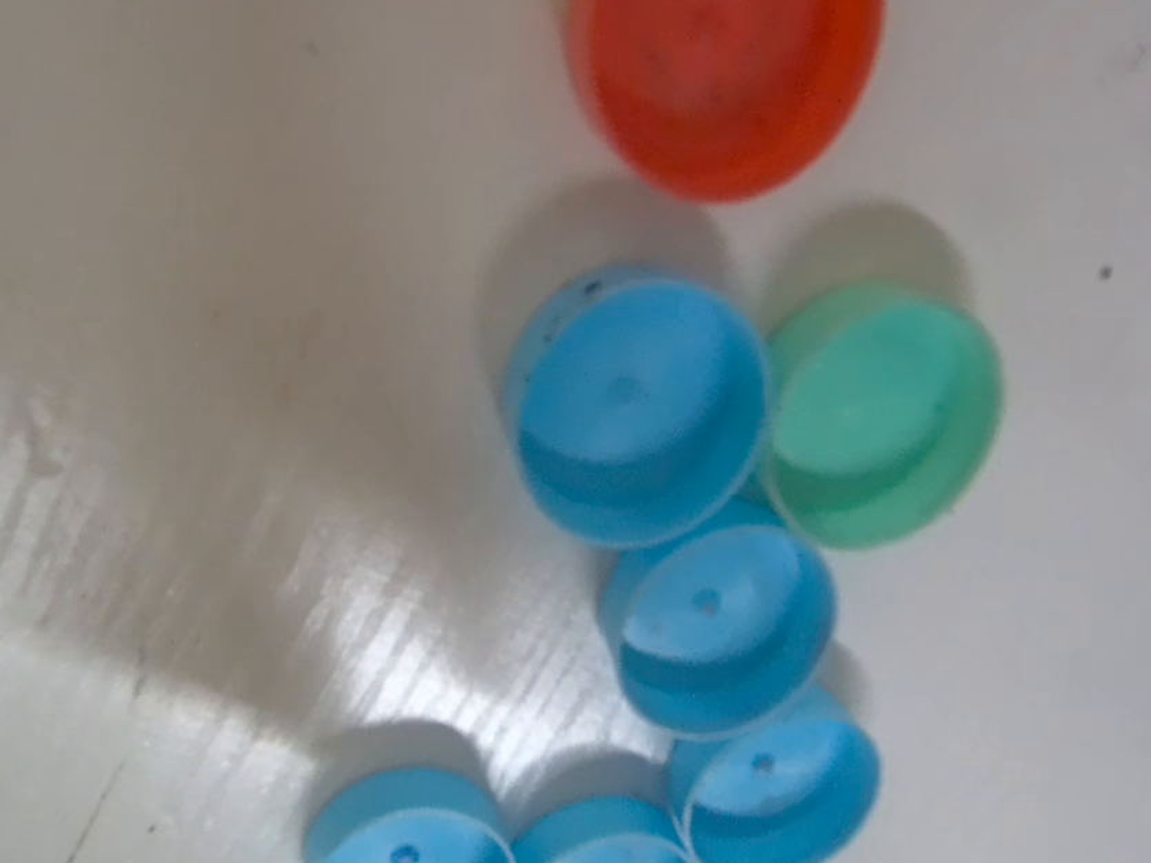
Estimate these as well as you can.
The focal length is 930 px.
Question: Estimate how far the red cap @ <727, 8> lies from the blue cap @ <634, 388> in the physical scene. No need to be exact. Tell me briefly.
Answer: The Euclidean distance from the blue cap @ <634, 388> to the red cap @ <727, 8> measures 3 centimetres.

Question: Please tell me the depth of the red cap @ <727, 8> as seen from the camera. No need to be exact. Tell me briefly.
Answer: The distance from the camera to the red cap @ <727, 8> is 8 centimetres.

